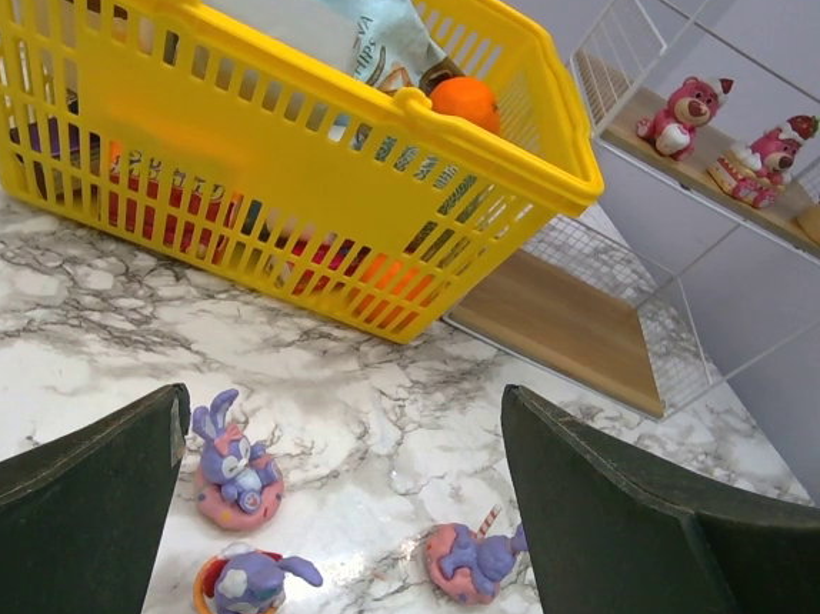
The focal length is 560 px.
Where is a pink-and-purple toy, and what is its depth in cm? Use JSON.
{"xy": [240, 481], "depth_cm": 37.2}
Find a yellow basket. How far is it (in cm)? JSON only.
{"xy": [149, 120], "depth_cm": 37.8}
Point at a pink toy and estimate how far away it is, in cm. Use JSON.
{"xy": [695, 103], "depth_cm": 43.4}
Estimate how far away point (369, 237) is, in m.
0.438
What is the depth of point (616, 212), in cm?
100.2
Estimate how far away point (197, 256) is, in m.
0.486
